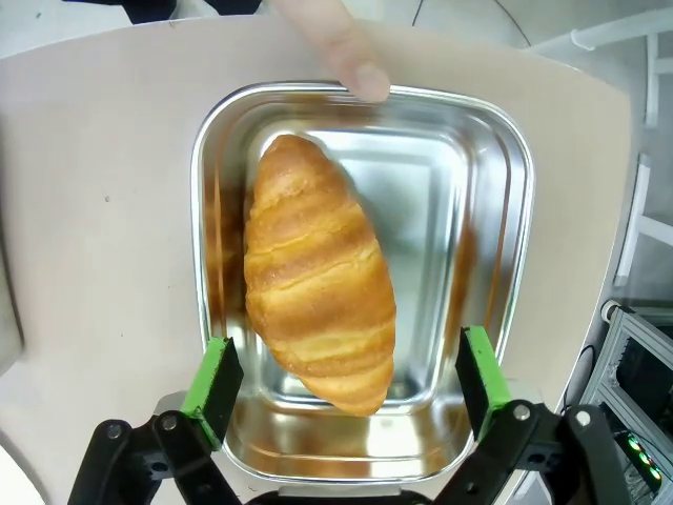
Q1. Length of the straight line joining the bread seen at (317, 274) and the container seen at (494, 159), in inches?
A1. 3.5

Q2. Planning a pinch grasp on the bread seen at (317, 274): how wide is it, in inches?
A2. 2.5

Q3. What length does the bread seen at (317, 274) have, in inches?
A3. 4.5

